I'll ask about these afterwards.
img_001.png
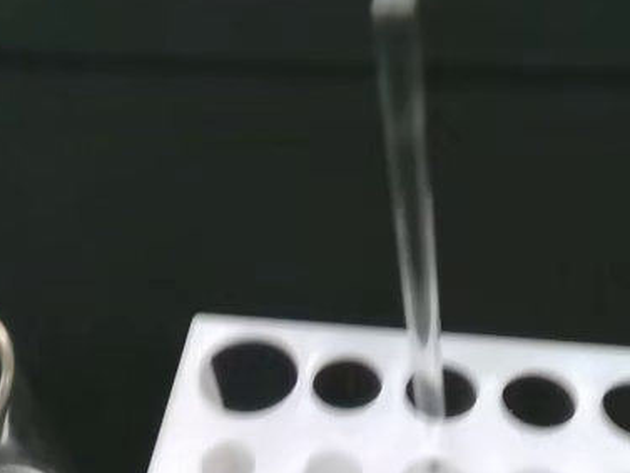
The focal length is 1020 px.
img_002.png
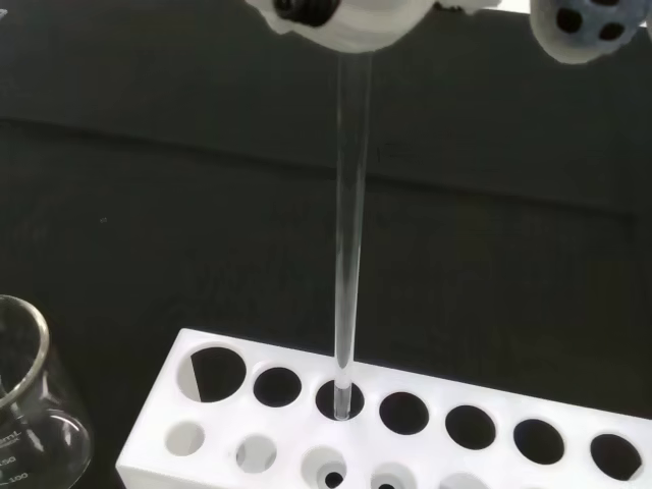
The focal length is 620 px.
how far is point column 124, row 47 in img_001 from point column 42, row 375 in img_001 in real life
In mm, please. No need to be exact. 219
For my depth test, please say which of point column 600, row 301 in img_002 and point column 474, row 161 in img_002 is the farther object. point column 474, row 161 in img_002
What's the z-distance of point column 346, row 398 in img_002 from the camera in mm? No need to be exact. 269
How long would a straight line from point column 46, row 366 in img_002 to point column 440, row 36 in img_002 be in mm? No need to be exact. 555
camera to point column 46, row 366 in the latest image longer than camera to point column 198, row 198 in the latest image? Nope
